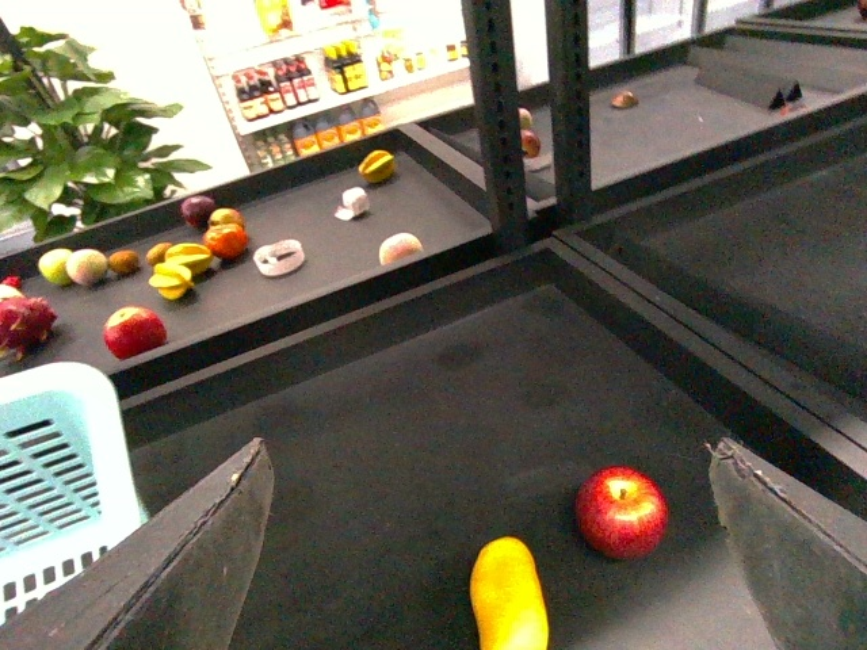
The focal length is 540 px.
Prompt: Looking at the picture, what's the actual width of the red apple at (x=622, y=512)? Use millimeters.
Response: 79 mm

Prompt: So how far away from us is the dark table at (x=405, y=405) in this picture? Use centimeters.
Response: 71.9 cm

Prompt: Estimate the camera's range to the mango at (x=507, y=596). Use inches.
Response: 17.6 in

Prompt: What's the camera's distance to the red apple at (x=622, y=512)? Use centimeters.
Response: 46.8 cm

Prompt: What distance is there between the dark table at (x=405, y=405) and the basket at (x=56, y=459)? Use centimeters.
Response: 40.3 cm

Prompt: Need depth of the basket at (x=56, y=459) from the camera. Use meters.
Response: 0.398 m

